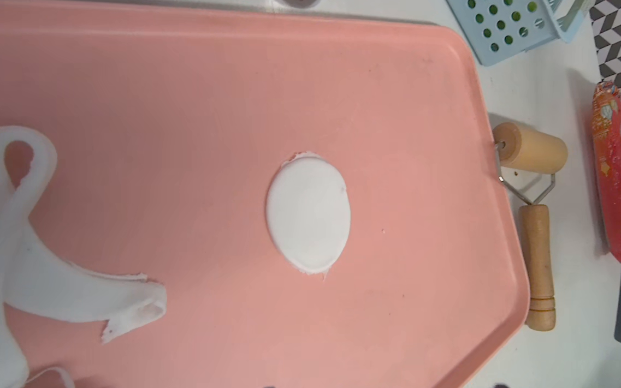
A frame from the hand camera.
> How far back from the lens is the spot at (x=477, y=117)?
347 millimetres
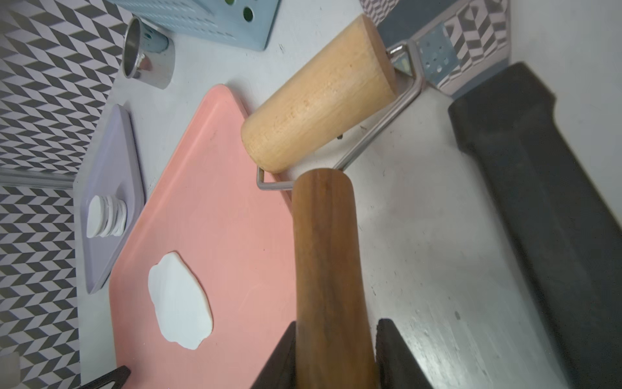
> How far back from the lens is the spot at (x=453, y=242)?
108 millimetres
